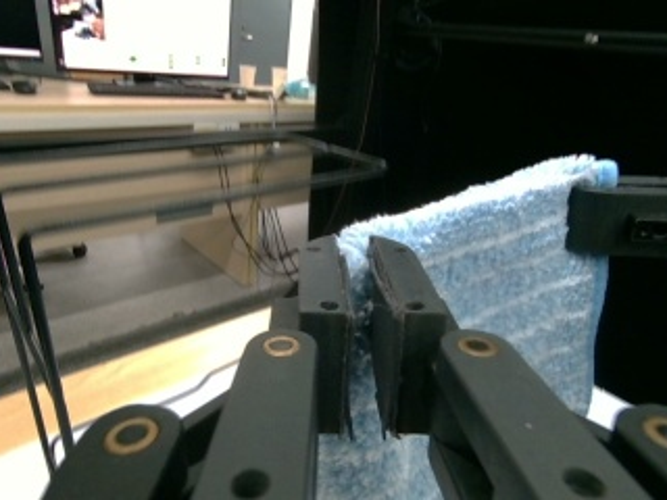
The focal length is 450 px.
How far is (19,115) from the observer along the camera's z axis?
1.084m

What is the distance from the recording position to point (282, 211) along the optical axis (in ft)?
6.164

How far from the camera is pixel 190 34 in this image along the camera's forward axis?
1646mm

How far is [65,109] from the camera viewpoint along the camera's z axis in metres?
1.168

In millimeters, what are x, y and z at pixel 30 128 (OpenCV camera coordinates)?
(-781, -314, 1111)

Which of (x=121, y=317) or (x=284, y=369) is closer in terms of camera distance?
(x=284, y=369)

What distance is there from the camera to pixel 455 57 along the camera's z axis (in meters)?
1.381

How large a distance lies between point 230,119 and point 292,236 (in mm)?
650

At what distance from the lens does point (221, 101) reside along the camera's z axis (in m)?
1.551

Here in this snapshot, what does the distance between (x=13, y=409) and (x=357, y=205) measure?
4.156 ft

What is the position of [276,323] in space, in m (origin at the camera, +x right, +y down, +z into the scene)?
(-0.012, 0.015, 0.090)

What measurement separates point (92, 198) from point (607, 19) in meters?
1.436

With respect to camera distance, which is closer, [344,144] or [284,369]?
[284,369]

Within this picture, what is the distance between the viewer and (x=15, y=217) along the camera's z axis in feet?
3.954

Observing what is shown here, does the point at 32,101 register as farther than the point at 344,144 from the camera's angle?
No

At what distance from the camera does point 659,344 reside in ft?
3.544

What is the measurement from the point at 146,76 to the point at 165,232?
2.823 feet
